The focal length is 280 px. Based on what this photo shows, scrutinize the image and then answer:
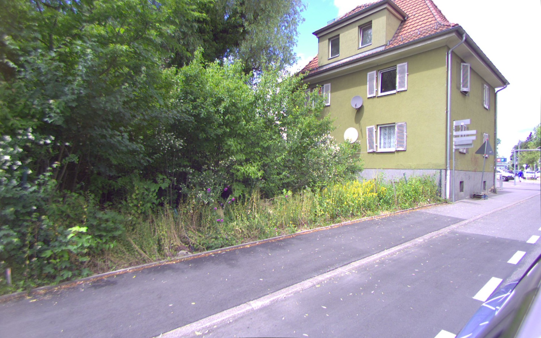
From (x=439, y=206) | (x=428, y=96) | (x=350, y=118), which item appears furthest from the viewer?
(x=350, y=118)

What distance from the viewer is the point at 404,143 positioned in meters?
13.2

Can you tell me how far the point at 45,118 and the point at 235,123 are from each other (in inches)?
140

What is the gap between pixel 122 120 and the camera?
457 centimetres

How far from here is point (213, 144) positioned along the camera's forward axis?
6555 millimetres

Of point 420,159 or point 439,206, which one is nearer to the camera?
point 439,206

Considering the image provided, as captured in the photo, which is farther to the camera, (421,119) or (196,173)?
(421,119)

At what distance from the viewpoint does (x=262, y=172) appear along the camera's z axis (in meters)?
7.35

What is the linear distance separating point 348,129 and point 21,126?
13.8 meters

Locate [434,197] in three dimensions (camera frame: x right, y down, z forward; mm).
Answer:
(6740, 1244, 11251)

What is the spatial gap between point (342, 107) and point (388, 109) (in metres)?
2.70

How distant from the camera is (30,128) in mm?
3501

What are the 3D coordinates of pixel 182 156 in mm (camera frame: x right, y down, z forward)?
(-2156, -237, 7124)

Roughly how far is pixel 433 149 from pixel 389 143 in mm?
2172

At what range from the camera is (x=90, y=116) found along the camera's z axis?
3.99m

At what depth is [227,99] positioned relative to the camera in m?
6.02

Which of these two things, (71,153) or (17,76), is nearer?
(17,76)

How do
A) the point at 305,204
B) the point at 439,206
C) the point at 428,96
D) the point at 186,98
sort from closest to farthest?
the point at 186,98 → the point at 305,204 → the point at 439,206 → the point at 428,96

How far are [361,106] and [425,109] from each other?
325 cm

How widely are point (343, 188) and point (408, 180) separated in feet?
14.1

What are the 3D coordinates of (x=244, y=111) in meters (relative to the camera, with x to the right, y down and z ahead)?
(-0.53, -1.23, 6.62)

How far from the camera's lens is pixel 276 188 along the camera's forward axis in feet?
24.0

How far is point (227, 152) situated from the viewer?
7.12 metres
